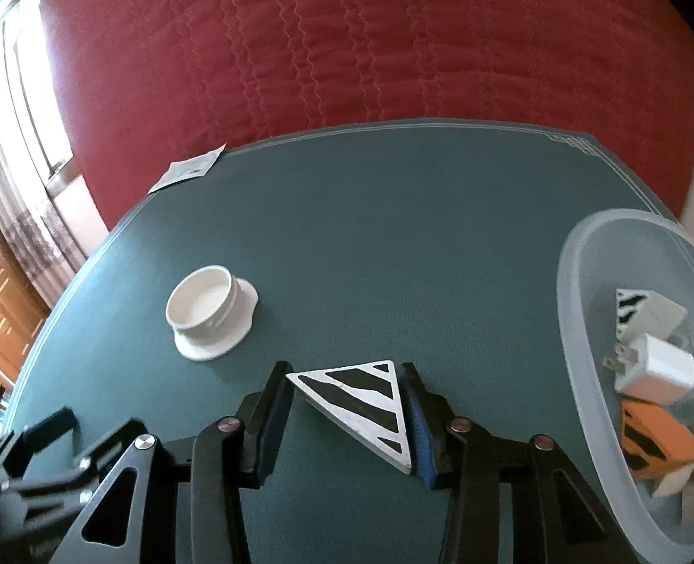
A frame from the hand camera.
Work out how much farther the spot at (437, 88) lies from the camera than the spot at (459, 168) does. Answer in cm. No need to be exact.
12 cm
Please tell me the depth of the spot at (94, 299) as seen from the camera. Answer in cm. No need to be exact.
23 cm
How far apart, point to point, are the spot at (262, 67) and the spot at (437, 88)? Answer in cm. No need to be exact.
29 cm
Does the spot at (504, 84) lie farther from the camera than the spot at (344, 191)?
yes
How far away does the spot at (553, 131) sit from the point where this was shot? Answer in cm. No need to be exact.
31 cm
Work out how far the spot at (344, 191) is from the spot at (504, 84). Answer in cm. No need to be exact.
37 cm
